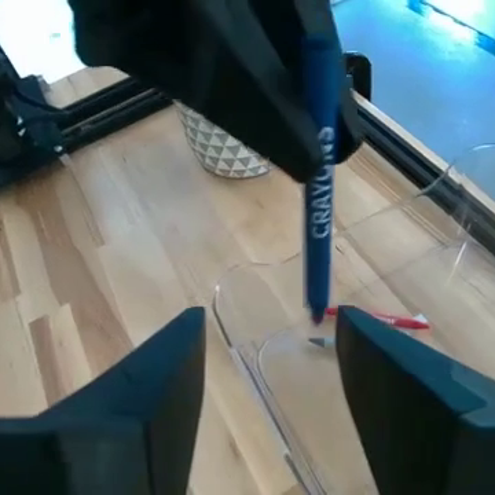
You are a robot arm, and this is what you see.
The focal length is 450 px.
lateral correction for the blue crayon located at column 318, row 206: right
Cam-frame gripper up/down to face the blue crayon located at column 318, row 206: up
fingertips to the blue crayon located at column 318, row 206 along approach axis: 4 centimetres
